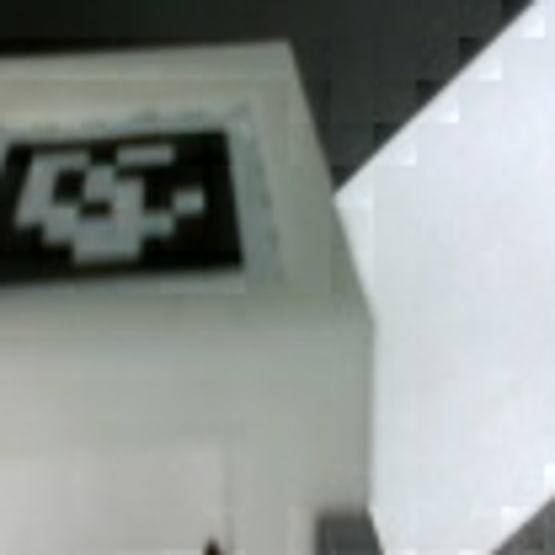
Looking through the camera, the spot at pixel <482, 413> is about 6.3 inches away.
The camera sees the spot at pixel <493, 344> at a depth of 6.2 inches.
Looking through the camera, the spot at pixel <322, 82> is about 5.5 inches away.
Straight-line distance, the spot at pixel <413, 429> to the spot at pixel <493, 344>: 0.7 inches.
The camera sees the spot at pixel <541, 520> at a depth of 6.6 inches.
